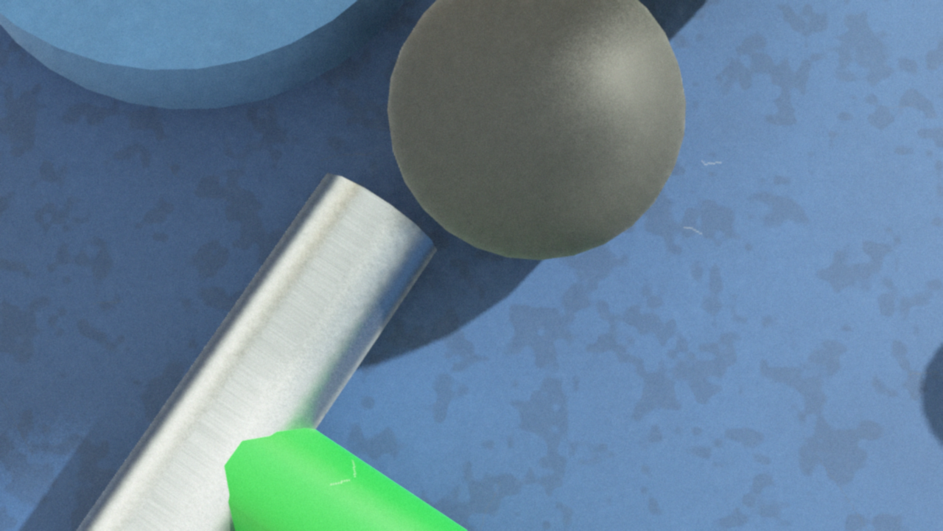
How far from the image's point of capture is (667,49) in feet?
0.91

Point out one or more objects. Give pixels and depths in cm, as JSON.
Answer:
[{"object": "ball", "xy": [536, 121], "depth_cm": 26.2}]

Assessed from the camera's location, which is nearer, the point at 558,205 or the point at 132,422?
the point at 558,205

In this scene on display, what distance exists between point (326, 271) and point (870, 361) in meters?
0.11

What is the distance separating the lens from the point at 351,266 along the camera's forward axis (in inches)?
11.25

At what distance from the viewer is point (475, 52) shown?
26.6cm

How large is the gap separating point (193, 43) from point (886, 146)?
14.5cm

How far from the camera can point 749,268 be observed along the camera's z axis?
0.31 m

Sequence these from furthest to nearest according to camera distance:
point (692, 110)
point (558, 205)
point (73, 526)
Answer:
point (692, 110), point (73, 526), point (558, 205)

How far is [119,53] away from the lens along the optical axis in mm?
297

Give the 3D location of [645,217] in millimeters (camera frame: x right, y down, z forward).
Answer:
(36, -10, 315)

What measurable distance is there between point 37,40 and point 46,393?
7.1 cm

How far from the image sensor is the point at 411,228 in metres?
0.29

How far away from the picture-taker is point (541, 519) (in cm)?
30.1

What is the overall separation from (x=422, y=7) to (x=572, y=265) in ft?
0.21

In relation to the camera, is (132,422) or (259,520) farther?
(132,422)

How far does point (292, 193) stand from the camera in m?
0.32

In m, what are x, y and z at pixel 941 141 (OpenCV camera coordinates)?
(0.099, -0.026, 0.319)
